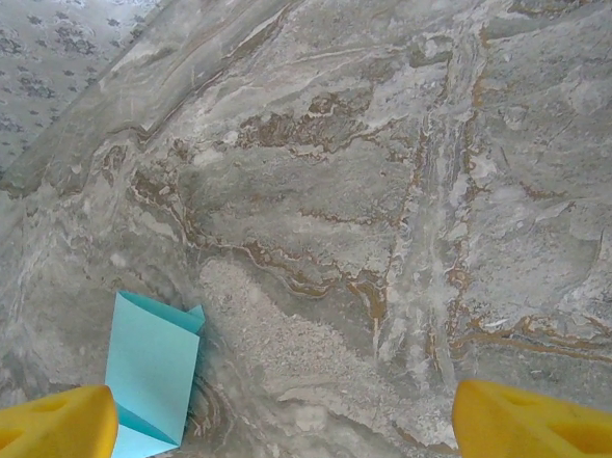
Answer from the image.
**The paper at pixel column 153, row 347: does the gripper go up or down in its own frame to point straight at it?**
It's down in the gripper's frame.

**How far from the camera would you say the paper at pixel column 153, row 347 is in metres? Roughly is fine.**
Estimated at 0.33m.

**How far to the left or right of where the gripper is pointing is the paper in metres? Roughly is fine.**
It comes to 0.11m left.

